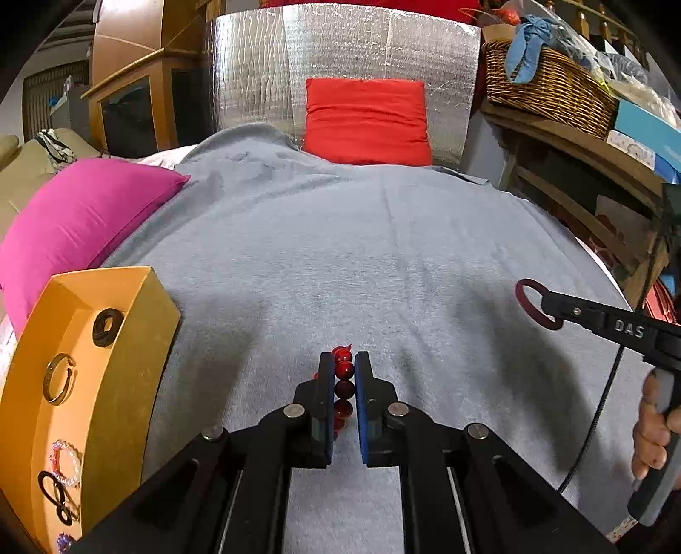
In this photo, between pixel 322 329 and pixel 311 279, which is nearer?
pixel 322 329

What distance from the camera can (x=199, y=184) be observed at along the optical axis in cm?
40.9

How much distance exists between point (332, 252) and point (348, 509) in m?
0.249

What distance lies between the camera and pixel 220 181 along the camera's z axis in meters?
0.441

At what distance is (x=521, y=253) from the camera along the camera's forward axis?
1.054ft

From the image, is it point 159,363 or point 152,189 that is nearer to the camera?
point 159,363

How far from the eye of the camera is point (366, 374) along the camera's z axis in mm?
98

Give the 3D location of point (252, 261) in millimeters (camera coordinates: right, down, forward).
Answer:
(-99, -36, 285)

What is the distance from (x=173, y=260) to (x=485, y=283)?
0.380 metres

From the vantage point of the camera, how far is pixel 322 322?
22.4cm

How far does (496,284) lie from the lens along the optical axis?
0.858 ft

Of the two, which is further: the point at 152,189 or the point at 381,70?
the point at 381,70

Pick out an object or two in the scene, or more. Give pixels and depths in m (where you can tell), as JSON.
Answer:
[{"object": "grey cloth", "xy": [383, 256], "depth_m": 0.289}, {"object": "red bead bracelet", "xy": [343, 370]}, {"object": "black ring", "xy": [107, 326]}, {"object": "pink cushion", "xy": [81, 213]}, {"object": "gold bangle", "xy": [58, 377]}, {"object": "orange tray", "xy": [128, 341], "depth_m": 0.133}]

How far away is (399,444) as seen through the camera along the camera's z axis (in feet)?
0.214

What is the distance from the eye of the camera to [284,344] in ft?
0.682

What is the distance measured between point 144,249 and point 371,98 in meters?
0.775

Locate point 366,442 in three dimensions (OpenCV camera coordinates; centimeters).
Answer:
(0.7, 4.2, 6.6)

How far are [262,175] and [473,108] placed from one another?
0.870 metres
